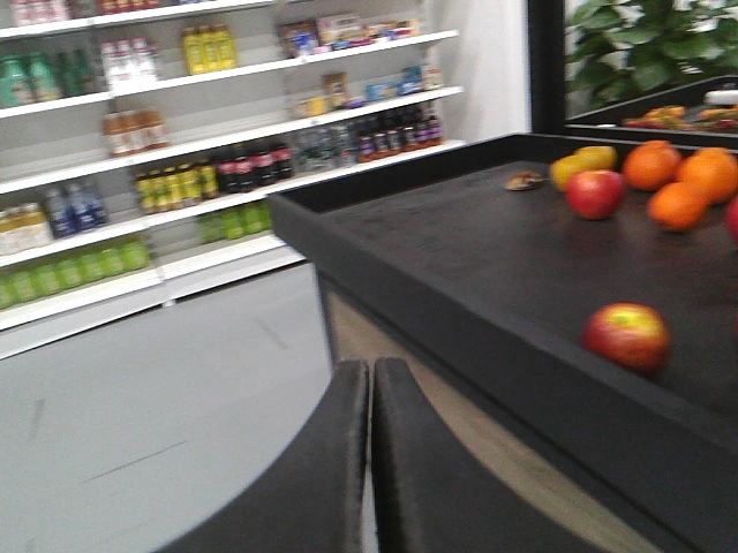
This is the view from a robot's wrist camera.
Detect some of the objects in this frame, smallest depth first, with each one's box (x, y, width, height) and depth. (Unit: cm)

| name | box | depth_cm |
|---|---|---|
| red apple | [582, 302, 88, 75] | 50.9 |
| red apple | [725, 196, 13, 48] | 77.7 |
| orange fruit | [648, 182, 62, 50] | 86.9 |
| orange fruit | [677, 147, 61, 57] | 95.6 |
| red apple | [566, 169, 60, 51] | 97.7 |
| orange fruit | [622, 141, 59, 50] | 107.7 |
| yellow fruit | [549, 154, 39, 38] | 115.9 |
| yellow fruit | [574, 145, 43, 26] | 119.5 |
| green bottle | [0, 56, 35, 51] | 233.7 |
| white shelf | [0, 17, 90, 23] | 235.1 |
| white shelf | [0, 92, 113, 27] | 248.6 |
| white shelf | [0, 219, 146, 48] | 261.9 |
| yellow bottle | [182, 28, 24, 47] | 264.0 |
| yellow bottle | [198, 25, 23, 46] | 265.5 |
| white shelf | [0, 268, 161, 63] | 266.1 |
| yellow bottle | [212, 23, 27, 46] | 271.9 |
| green plant | [566, 0, 172, 109] | 275.1 |
| white shelf | [160, 232, 126, 49] | 291.9 |

